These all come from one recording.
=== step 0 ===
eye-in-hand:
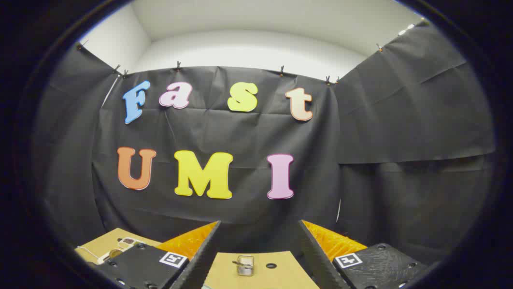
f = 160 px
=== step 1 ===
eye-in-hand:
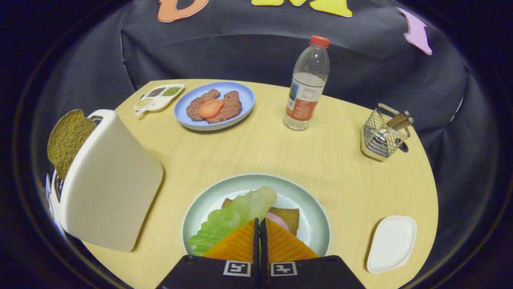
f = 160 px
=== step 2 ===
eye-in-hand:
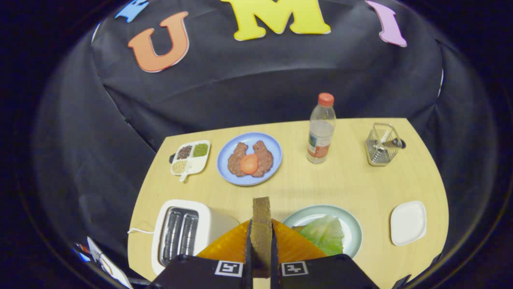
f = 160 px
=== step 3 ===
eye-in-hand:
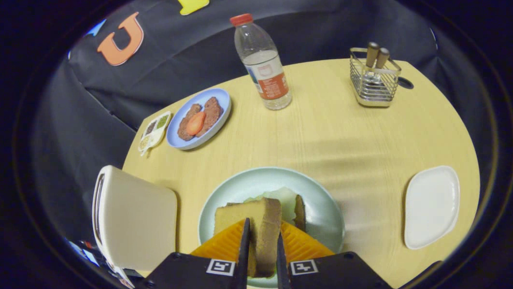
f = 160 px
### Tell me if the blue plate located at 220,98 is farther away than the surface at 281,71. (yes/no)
Yes

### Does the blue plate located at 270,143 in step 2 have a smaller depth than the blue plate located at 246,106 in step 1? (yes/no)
No

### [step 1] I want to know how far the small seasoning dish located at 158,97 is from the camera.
42.4 centimetres

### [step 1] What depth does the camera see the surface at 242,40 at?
45.9 centimetres

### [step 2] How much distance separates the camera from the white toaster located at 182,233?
22.4 centimetres

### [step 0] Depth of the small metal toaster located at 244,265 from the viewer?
47.4 centimetres

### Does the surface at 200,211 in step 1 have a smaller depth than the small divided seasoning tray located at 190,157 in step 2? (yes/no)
Yes

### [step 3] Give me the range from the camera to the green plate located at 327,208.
16.4 centimetres

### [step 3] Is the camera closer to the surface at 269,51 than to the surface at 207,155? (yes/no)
Yes

